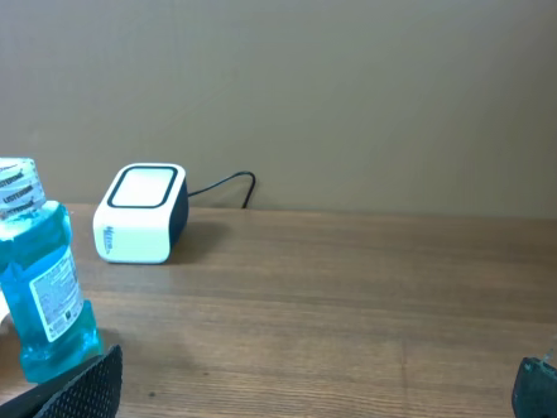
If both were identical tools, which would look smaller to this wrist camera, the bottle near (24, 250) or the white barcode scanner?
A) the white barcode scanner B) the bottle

A

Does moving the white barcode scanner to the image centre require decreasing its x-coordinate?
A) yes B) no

B

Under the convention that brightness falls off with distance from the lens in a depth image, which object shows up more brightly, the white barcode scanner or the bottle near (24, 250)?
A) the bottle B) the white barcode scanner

A

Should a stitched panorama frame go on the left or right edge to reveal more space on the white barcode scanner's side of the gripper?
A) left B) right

A

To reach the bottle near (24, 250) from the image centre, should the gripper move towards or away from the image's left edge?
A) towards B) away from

A

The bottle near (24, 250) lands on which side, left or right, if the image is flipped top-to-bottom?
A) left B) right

A

